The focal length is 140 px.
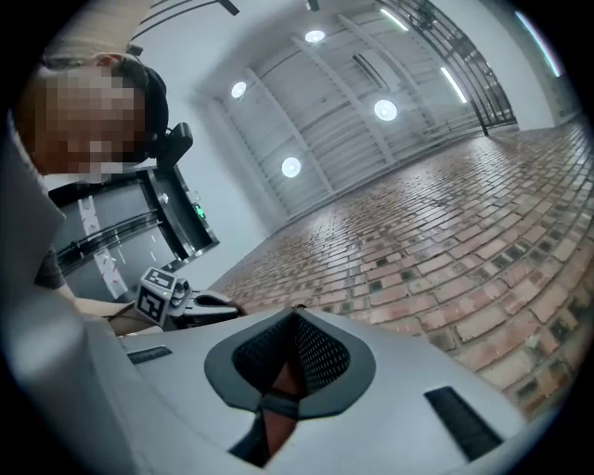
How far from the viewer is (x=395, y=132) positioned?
9.256 feet

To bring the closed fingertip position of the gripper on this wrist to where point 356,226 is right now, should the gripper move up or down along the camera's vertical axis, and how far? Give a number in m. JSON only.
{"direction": "up", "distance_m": 0.131}

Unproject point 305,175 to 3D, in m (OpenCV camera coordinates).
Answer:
(0.244, -1.871, 4.053)

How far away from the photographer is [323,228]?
149.3cm

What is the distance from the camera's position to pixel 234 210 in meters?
3.187

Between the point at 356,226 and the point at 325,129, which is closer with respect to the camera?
the point at 356,226

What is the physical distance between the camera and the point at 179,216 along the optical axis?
6.961 feet

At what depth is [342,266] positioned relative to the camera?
647 mm

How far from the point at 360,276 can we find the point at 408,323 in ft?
0.894

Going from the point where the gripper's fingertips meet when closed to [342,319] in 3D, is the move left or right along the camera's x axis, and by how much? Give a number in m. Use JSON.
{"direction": "right", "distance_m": 0.037}

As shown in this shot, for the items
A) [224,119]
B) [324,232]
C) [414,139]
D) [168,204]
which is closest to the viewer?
[324,232]

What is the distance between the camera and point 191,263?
1.993m

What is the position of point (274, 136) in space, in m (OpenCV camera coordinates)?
(-0.745, -3.184, 3.852)

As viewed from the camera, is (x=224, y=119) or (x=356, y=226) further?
(x=224, y=119)

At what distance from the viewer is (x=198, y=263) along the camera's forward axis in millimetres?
2082

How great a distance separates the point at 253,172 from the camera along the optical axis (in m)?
4.186

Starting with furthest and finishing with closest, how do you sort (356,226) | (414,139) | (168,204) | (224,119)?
(224,119) > (414,139) > (168,204) > (356,226)

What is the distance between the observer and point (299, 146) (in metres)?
3.776

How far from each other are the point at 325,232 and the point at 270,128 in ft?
14.286

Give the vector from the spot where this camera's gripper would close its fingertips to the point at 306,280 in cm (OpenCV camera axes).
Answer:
(5.4, 17.4, 60.5)

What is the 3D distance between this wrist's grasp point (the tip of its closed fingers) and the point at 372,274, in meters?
0.484

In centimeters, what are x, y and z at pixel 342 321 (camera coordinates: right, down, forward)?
(3.0, 5.6, 8.2)

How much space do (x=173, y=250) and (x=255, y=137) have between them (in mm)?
4197

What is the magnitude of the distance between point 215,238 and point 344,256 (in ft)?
8.483

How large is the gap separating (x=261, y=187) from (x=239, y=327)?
4.697m

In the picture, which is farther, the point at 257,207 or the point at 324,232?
the point at 257,207

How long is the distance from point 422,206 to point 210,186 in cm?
361.8
